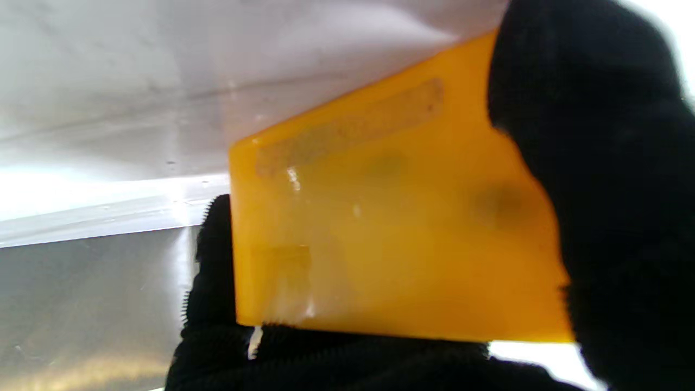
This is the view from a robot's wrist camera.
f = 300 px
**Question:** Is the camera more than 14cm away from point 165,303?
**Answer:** Yes.

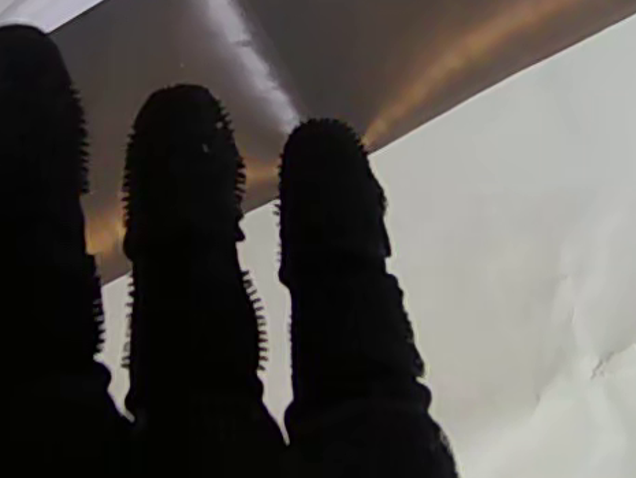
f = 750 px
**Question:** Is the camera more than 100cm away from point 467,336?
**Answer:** No.

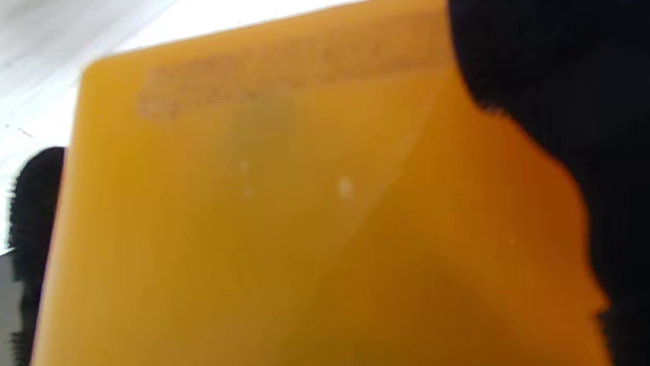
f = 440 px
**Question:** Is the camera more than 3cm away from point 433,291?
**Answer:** Yes.

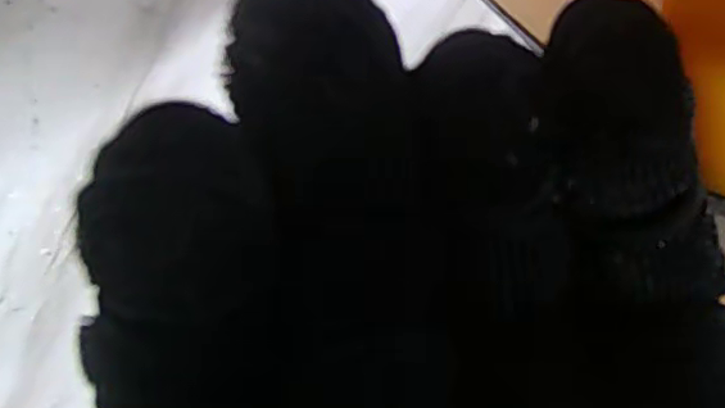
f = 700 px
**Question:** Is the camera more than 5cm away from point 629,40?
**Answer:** Yes.

